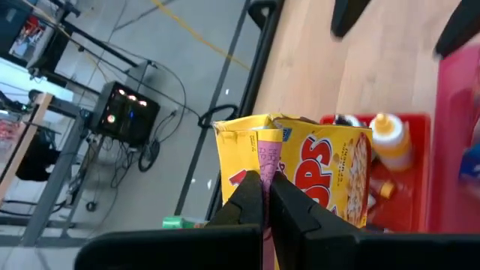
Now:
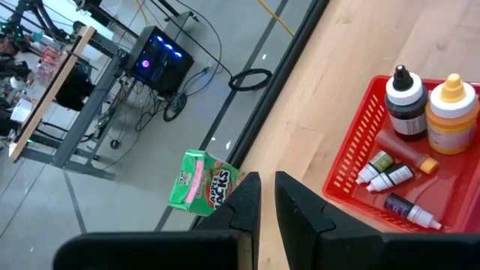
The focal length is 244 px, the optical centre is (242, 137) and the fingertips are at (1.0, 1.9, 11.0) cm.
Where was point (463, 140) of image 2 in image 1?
[408, 158]
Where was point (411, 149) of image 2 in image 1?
[369, 178]
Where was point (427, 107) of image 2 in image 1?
[371, 141]
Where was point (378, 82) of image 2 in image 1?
[327, 121]
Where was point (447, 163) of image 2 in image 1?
[402, 181]
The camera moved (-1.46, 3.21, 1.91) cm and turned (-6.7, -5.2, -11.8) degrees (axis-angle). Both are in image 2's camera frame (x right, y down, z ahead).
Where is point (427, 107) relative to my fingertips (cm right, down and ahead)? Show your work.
Match in image 1: (371, 141)
Lens distortion: small
Without the rotation = (371, 141) rotated by (6.7, 5.2, 11.8) degrees = (400, 142)
Disparity in y = 142 - 107 = 35 px
Pixels from centre = 142 - 137 = 5 px
Depth = (focal length · move down - pixels from centre · move ahead) / disparity = (244 · 3.21 - 5 · 1.91) / 35 = (783.24 - 9.55) / 35 = 773.69 / 35 = 22.1 cm
Right of the camera ≈ 17.0 cm
Down from the camera ≈ -2.7 cm
From the fingertips = (right, down, depth) - fingertips = (17.0, -2.7, 22.1) - (1.0, 1.9, 11.0) = (16.0, -4.6, 11.1) cm
Is that point where the fingertips would close? no
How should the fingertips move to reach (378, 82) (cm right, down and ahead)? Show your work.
Match in image 1: (327, 121)
Lens distortion: small
Without the rotation = (327, 121) rotated by (6.7, 5.2, 11.8) degrees = (358, 112)
Disparity in y = 112 - 82 = 30 px
Pixels from centre = 112 - 137 = -25 px
Depth = (focal length · move down - pixels from centre · move ahead) / disparity = (244 · 3.21 - (-25) · 1.91) / 30 = (783.24 - (-47.75)) / 30 = 830.99 / 30 = 27.7 cm
Right of the camera ≈ 15.7 cm
Down from the camera ≈ -6.3 cm
From the fingertips = (right, down, depth) - fingertips = (15.7, -6.3, 27.7) - (1.0, 1.9, 11.0) = (14.7, -8.2, 16.7) cm
Is that point where the fingertips would close? no
